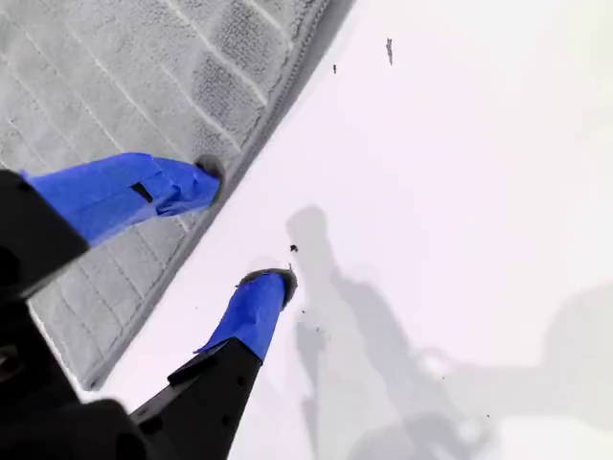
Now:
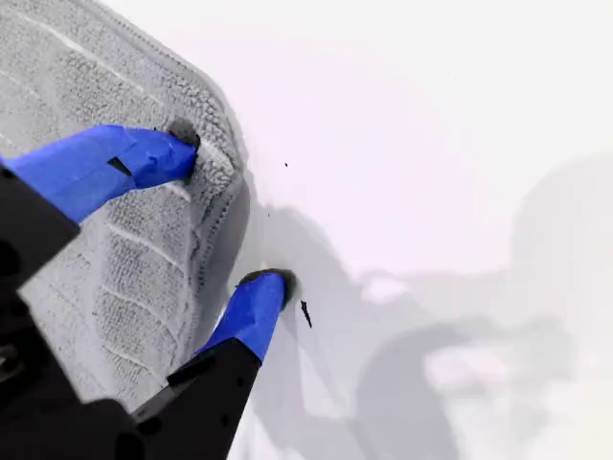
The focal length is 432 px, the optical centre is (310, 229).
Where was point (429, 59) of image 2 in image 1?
out of view
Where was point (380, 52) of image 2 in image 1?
out of view
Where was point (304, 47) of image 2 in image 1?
out of view
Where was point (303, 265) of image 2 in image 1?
[402, 30]
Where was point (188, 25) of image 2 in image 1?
out of view
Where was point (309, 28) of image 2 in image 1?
out of view
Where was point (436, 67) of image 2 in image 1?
out of view
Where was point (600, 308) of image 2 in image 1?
out of view
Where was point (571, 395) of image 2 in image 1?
out of view
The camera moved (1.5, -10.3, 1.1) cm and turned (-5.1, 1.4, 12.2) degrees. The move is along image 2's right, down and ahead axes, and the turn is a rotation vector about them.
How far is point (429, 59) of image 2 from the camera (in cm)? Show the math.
In image 1: out of view, so can't triangulate
Estimated depth ≈ 11.4 cm
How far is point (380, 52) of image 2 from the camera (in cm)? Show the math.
In image 1: out of view, so can't triangulate
Estimated depth ≈ 11.8 cm
